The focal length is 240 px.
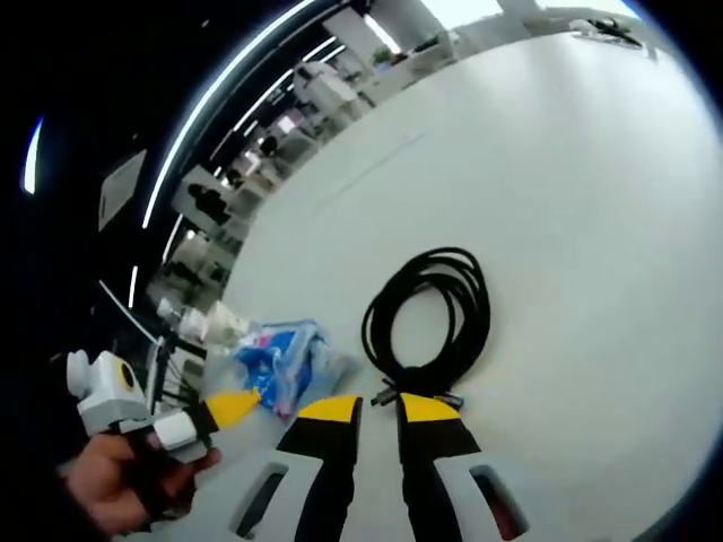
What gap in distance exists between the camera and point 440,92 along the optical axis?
466mm

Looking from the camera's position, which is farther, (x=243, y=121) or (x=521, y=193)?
(x=243, y=121)

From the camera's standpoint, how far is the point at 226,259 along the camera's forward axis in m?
3.312

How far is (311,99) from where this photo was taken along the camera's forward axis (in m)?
1.962

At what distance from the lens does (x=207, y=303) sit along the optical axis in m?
3.344

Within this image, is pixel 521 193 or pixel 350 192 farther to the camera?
pixel 350 192

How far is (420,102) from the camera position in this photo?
1.617 ft

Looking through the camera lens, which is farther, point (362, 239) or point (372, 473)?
point (362, 239)

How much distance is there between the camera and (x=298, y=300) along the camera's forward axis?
0.324m

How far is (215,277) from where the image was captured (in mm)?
3411

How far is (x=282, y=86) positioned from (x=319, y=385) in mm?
3425

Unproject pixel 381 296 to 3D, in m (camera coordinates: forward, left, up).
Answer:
(0.210, -0.008, -0.013)

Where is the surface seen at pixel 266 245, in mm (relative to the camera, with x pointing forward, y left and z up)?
(599, 289, 97)

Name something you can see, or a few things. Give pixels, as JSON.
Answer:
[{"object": "coiled black cable", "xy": [429, 316]}]

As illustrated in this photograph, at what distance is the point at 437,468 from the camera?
0.176 ft

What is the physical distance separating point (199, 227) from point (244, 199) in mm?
2106

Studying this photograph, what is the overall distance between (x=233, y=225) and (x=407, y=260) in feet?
9.247

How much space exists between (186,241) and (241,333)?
429.5cm
